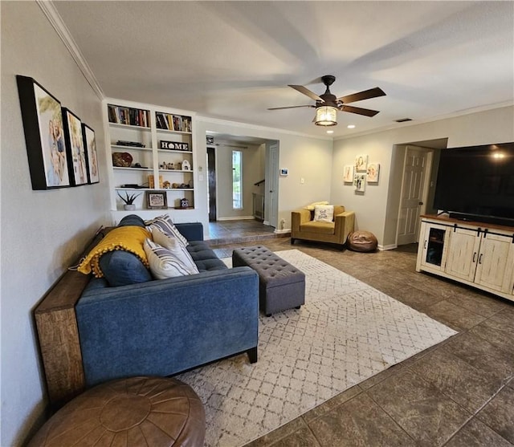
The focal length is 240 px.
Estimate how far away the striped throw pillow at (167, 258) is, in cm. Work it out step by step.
Edge pixels: (144, 245), (198, 273)
Actual span ~ 38.9 cm
Span in the image = sqrt((198 - 144)**2 + (273 - 245)**2) = 61 px
Distance from the camera = focal length * actual span / span in the image = 240 * 38.9 / 61 = 153.0 cm
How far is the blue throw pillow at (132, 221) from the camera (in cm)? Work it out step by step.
Edge pixels: (117, 224), (144, 225)
Actual span ~ 27.7 cm
Span in the image = sqrt((144 - 117)**2 + (225 - 224)**2) = 27 px
Distance from the camera = focal length * actual span / span in the image = 240 * 27.7 / 27 = 246.2 cm
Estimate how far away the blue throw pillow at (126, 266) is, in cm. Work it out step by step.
Edge pixels: (100, 269), (148, 269)
Actual span ~ 27.0 cm
Span in the image = 148 - 100 = 48 px
Distance from the camera = focal length * actual span / span in the image = 240 * 27.0 / 48 = 135.0 cm
